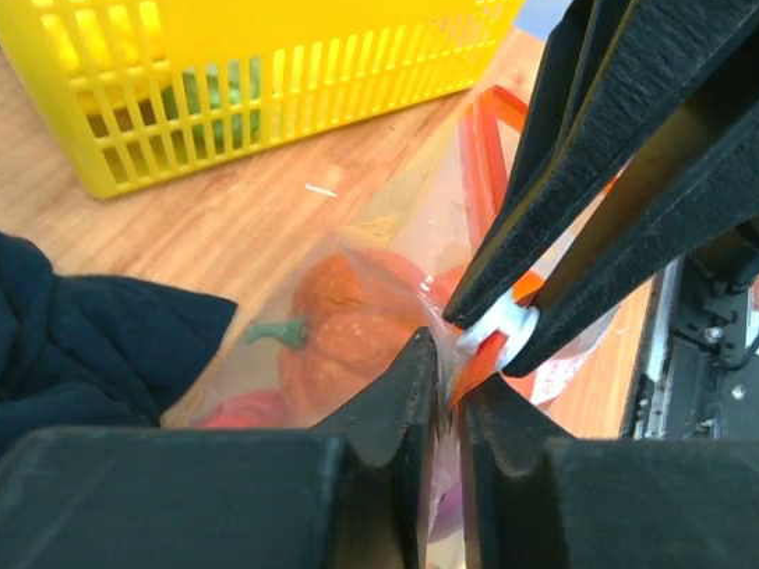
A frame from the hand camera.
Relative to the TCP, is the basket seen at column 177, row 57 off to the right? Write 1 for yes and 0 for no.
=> 0
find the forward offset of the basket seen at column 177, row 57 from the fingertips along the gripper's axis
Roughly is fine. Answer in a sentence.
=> Along the tool axis, the basket seen at column 177, row 57 sits beyond the tool tip by 22 cm.
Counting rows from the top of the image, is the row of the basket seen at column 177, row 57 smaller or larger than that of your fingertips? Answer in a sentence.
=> The row number is smaller for the basket seen at column 177, row 57.
